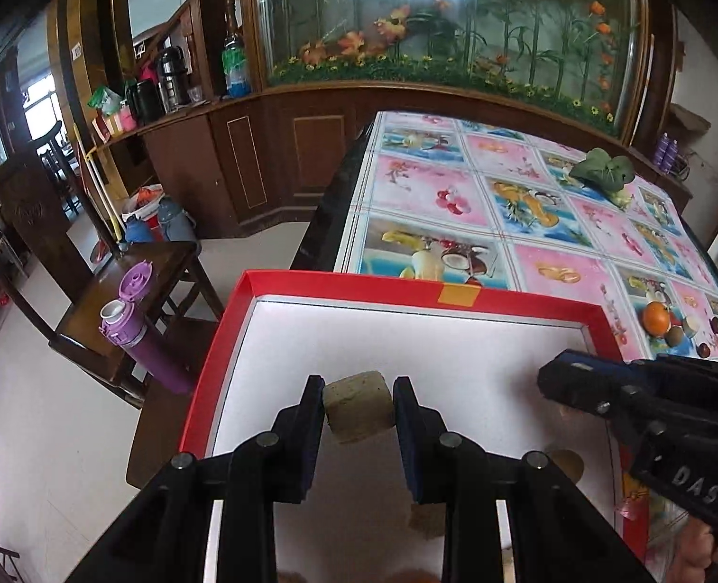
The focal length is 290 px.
Are the camera and the stubby chunk at (358,405) separated by more than 0.24 m? Answer in JSON. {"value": false}
If I'm looking through this camera, how far away is the red tray at (457,299), in m? Answer in JSON. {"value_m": 0.176}
What is the true 3D distance from the stubby chunk at (358,405) to the spot at pixel (400,424), in m? Answer in JSON. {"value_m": 0.017}
Camera-to-spot at pixel (400,424) range, in m? Answer in JSON. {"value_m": 0.093}
Please report the distance between the lens and the spot at pixel (182,289). Give it in m. Answer in JSON. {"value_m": 0.775}
